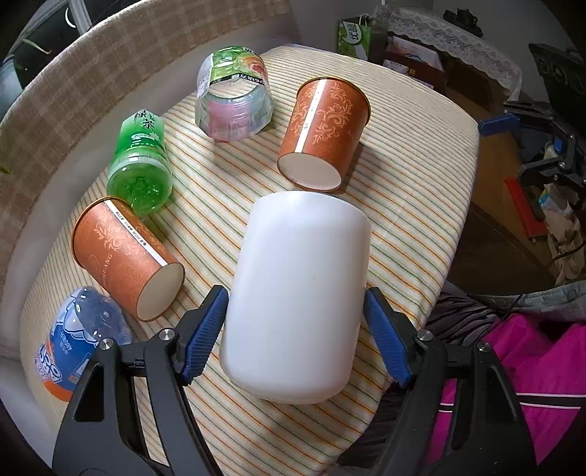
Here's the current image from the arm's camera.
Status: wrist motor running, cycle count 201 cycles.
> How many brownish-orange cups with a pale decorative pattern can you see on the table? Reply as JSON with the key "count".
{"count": 2}
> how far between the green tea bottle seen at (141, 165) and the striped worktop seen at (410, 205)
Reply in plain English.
Straight-line distance, the green tea bottle seen at (141, 165) to the striped worktop seen at (410, 205): 9.4 inches.
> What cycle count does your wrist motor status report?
The wrist motor status reports 201 cycles.
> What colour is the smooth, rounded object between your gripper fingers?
The object between my gripper fingers is white.
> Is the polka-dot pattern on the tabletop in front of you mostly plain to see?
It's striped, not polka-dot.
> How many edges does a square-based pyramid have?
A square-based pyramid has eight edges.
